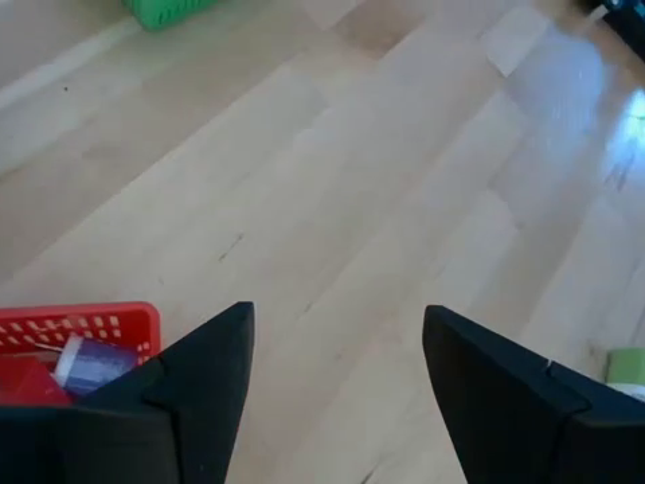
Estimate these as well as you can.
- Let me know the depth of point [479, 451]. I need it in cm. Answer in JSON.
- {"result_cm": 8.0}
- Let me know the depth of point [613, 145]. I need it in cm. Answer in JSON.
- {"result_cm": 46.1}
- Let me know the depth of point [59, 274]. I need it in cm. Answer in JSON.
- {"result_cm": 24.0}
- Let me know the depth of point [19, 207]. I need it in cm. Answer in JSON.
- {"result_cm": 24.1}
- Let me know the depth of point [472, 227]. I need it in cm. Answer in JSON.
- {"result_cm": 36.2}
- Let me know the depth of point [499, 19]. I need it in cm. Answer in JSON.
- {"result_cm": 44.9}
